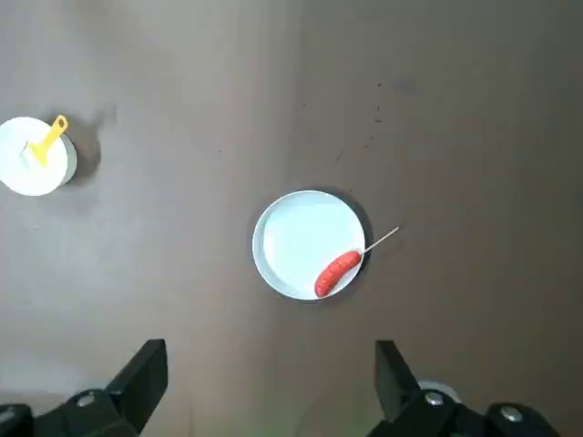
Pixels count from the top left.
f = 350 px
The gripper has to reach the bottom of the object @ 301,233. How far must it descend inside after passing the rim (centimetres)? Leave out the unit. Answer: 1.2
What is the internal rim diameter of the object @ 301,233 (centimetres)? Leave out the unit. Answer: 17.2
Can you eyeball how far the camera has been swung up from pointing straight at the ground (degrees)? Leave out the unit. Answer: 9
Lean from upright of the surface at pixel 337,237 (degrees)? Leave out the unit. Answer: 88
